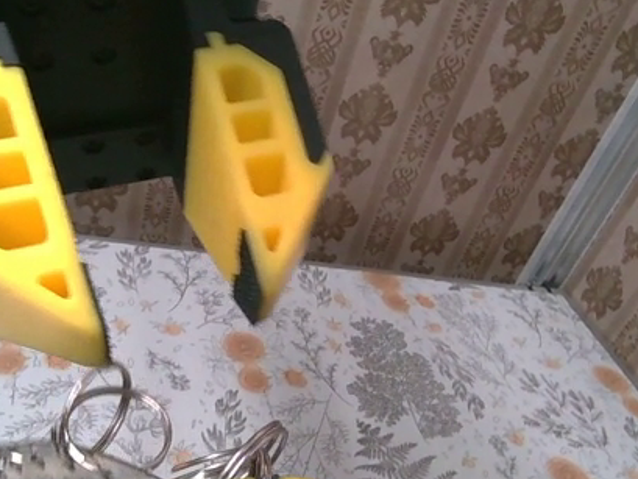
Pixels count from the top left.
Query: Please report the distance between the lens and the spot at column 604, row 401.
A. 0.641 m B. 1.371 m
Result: A. 0.641 m
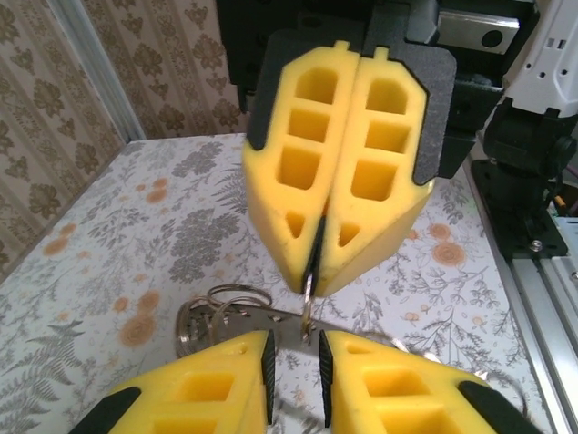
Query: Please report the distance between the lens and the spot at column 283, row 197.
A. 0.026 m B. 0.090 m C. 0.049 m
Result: B. 0.090 m
